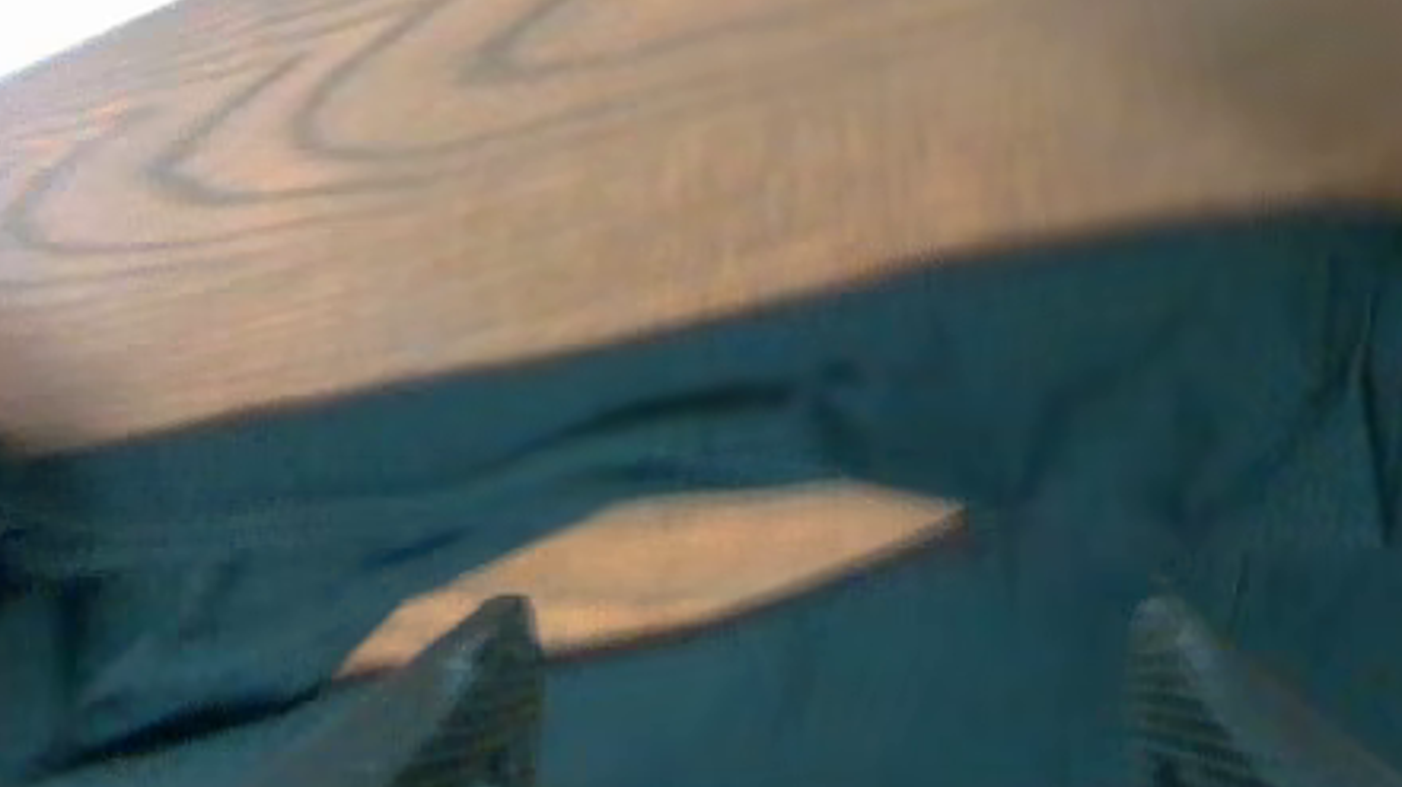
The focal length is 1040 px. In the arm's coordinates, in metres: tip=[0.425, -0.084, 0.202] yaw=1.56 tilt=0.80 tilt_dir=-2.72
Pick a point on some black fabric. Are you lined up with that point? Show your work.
Black fabric: pixel (1148, 390)
Where the gripper would land if it went straight down: (1141, 629)
Offset right in the image ≈ 0.006 m
Offset up in the image ≈ 0.065 m
Image right, in the arm's axes = (cos(yaw), sin(yaw)) = (cos(1.56), sin(1.56)) = (0.011, 1.000)
Image up, in the arm's axes = (-sin(yaw), cos(yaw)) = (-1.000, 0.011)
Move = offset right × image right + offset up × image up = 0.006 × (0.011, 1.000) + 0.065 × (-1.000, 0.011) = (-0.065, 0.007) m
Goal = tip + move = (0.425, -0.084) + (-0.065, 0.007) = (0.360, -0.077) m
Length of the move = √((-0.065)² + 0.007²) = 0.065 m
Lined up (within 0.02 m)? 0.065 ≥ 0.02, so no
